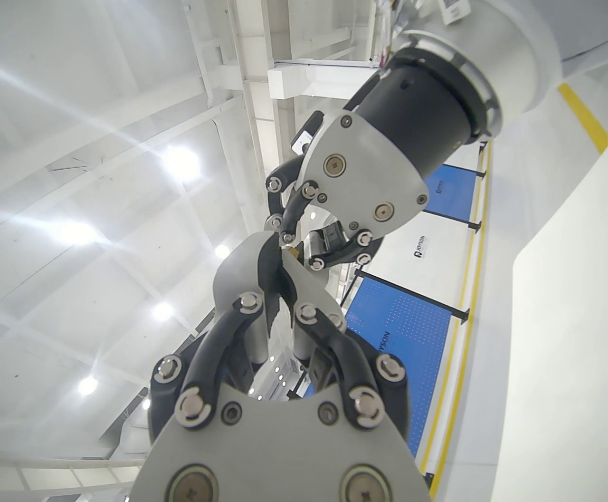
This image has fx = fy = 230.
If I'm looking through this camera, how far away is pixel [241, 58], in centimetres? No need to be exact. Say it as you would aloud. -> six hundred fifty centimetres
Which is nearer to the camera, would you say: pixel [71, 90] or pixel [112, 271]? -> pixel [71, 90]
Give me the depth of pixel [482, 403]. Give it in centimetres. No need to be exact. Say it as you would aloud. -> one hundred thirty-three centimetres
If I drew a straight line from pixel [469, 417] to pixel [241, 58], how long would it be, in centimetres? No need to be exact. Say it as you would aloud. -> eight hundred ninety-five centimetres
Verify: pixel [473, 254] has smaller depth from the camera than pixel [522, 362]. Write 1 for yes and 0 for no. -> 0
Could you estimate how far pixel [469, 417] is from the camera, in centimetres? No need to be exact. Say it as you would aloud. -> one hundred thirty-eight centimetres
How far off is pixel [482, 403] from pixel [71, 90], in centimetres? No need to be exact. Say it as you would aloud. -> eight hundred eighty-five centimetres
